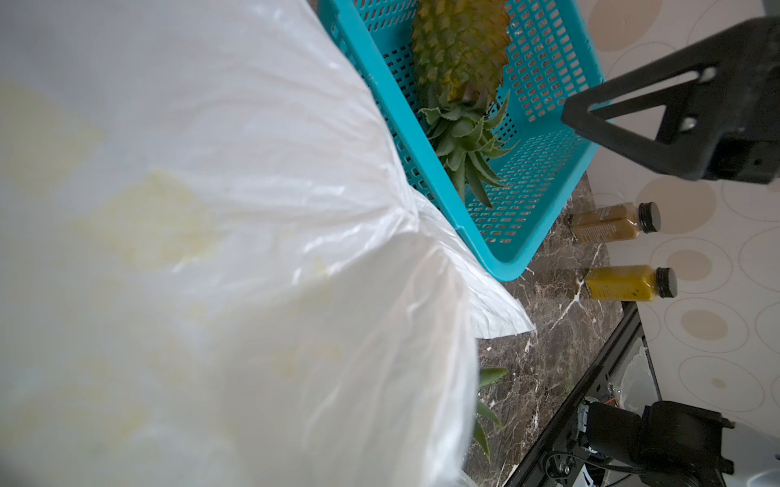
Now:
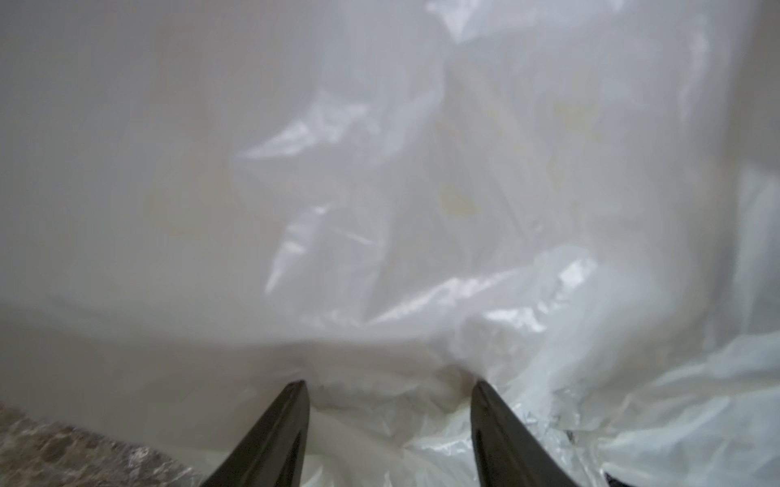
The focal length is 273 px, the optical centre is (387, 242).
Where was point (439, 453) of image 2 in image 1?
out of view
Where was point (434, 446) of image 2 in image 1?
out of view
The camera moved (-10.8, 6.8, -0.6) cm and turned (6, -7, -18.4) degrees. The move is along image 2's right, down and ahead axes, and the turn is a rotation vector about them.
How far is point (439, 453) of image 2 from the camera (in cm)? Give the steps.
Same point in image 1: out of view, so can't triangulate
Depth ≈ 10.8 cm
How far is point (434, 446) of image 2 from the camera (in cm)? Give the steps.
Same point in image 1: out of view, so can't triangulate
Depth ≈ 10.9 cm
